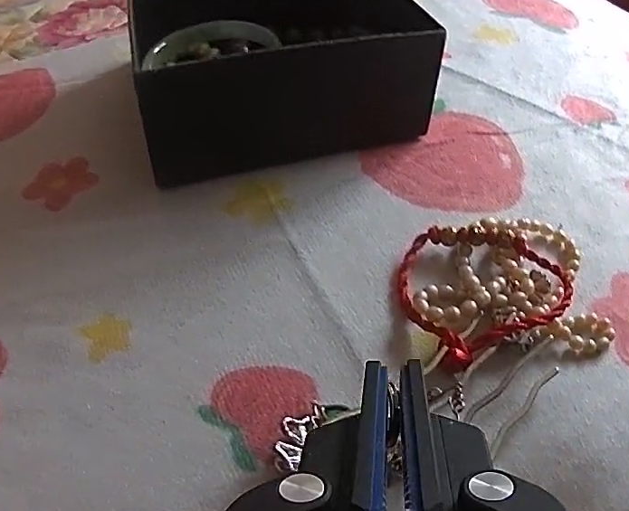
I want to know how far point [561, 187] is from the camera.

About 23.7 cm.

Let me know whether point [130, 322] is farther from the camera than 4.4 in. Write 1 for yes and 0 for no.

1

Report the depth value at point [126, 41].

About 32.3 cm.

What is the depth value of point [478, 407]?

About 16.4 cm.

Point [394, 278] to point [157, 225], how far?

About 9.5 cm.

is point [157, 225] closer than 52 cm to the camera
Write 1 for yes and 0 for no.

1

